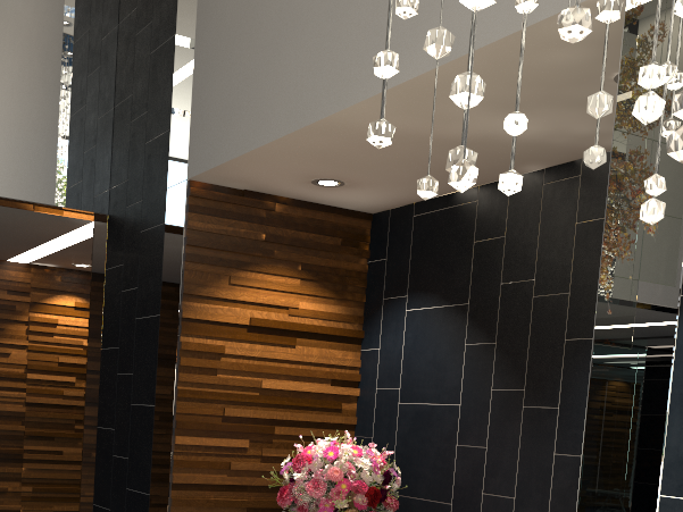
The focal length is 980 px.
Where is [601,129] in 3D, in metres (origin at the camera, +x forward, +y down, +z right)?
(4.68, -0.52, 1.13)

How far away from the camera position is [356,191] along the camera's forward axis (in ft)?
19.8

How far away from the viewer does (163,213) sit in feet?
20.4

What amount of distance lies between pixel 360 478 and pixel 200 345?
1.26 meters

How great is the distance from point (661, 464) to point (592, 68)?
5.60ft

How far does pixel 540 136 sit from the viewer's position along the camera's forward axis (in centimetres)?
482

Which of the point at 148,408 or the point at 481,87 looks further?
the point at 148,408

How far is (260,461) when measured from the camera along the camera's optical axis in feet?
19.7

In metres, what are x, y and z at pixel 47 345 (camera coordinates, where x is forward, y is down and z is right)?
(9.63, 0.84, -2.91)

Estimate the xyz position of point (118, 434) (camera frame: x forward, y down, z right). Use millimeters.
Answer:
(6462, 1164, -1495)

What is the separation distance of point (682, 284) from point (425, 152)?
2419 mm

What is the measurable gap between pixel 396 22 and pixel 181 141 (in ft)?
7.02

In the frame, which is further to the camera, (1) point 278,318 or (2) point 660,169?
(1) point 278,318

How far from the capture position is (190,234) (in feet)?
19.4

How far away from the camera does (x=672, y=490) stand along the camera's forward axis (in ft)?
9.01

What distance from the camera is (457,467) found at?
548 cm

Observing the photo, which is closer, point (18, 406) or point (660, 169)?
point (660, 169)

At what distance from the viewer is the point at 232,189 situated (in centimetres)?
609

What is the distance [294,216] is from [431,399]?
4.72ft

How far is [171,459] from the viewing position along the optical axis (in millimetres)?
5685

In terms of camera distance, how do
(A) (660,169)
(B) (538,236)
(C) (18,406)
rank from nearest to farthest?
(A) (660,169) < (B) (538,236) < (C) (18,406)

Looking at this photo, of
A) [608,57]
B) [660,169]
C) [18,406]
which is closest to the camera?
[660,169]

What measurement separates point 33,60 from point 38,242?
75.8 inches
